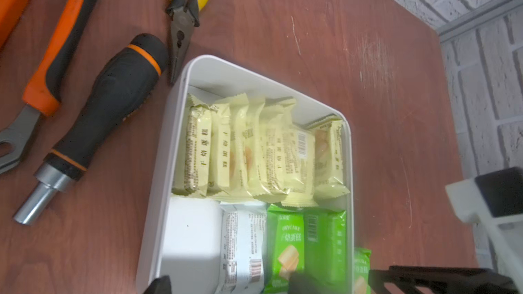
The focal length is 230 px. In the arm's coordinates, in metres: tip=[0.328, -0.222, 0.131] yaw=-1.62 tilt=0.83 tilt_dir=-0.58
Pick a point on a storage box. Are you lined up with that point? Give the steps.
Storage box: pixel (158, 225)
Spot straight below the gripper: (165, 242)
Gap right in the picture ≈ -0.018 m
Gap up in the picture ≈ 0.017 m
Picture right, in the arm's axes = (cos(yaw), sin(yaw)) = (cos(-1.62), sin(-1.62)) = (-0.049, -0.999)
Picture up, in the arm's axes = (-sin(yaw), cos(yaw)) = (0.999, -0.049)
Move = gap right × picture right + gap up × picture up = -0.018 × (-0.049, -0.999) + 0.017 × (0.999, -0.049) = (0.018, 0.017) m
New position = tip + move = (0.328, -0.222) + (0.018, 0.017) = (0.346, -0.205) m
Distance to move = √(0.018² + 0.017²) = 0.025 m
Lined up (within 0.02 m)? 0.025 ≥ 0.02, so no
